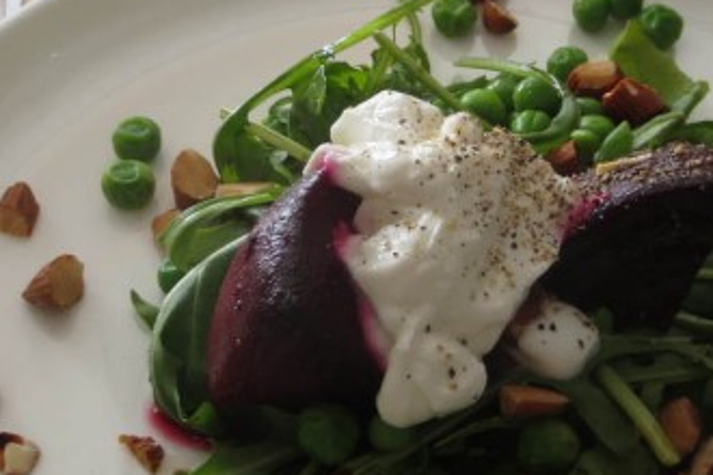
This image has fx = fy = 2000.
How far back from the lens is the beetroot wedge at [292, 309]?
About 31.1 cm

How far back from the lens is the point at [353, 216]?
About 32.0 cm

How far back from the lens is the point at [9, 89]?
About 37.2 cm

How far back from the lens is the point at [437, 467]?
About 32.2 cm

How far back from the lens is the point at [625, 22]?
About 39.4 cm

